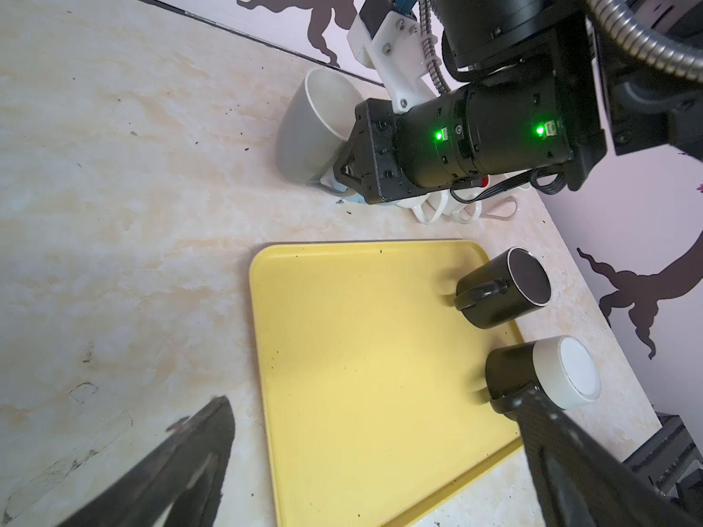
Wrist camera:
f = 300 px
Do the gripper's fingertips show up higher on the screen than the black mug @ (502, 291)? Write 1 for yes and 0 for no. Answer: 0
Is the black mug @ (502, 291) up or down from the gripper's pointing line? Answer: Down
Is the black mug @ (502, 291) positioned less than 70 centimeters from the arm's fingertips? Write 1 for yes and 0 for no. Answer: 1
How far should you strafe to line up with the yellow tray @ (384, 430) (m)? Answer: Right by 0.011 meters
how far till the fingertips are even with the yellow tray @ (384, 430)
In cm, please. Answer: 13.3 centimeters
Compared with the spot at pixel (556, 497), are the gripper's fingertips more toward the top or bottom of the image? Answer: Top
